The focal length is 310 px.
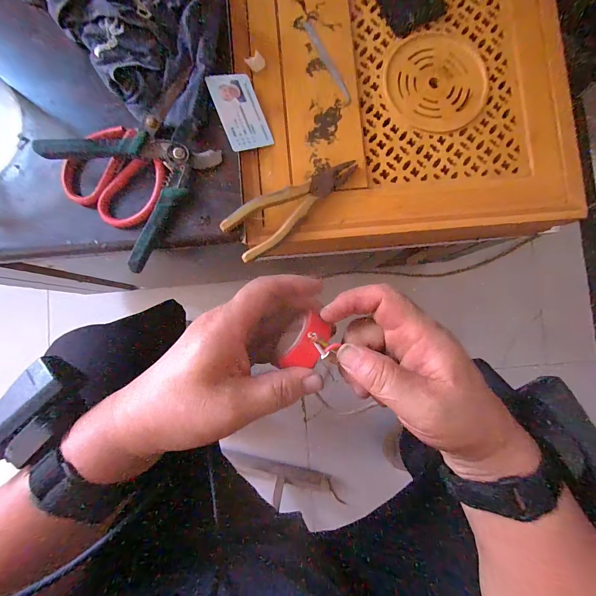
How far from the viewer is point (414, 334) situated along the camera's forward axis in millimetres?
198

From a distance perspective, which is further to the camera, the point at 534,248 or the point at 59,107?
the point at 534,248

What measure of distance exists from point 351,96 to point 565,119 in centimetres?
26.4

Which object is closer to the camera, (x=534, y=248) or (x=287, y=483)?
(x=287, y=483)

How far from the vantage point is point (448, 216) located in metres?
0.381

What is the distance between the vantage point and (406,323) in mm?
199

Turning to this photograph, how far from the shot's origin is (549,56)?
390mm

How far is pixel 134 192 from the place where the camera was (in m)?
0.345

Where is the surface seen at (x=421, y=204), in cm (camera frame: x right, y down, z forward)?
(15.4, -11.6, 38.1)

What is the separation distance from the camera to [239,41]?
37.6cm

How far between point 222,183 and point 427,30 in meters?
0.329

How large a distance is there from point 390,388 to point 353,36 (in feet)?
1.423

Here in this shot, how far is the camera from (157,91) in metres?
0.339

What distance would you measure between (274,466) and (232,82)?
70.8 centimetres

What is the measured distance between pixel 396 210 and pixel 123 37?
0.353 m

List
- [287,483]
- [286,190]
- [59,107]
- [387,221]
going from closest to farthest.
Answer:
[286,190] → [387,221] → [59,107] → [287,483]

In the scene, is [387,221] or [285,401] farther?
[387,221]

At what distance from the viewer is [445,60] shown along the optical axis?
1.273 ft

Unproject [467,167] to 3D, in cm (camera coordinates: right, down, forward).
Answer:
(21.0, -16.2, 38.1)

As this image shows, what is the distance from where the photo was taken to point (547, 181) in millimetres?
377

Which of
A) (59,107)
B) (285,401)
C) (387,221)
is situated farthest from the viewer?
(59,107)

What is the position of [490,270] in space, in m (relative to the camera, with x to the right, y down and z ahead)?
(0.513, -0.073, 0.818)

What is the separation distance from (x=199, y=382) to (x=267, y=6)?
0.461 meters
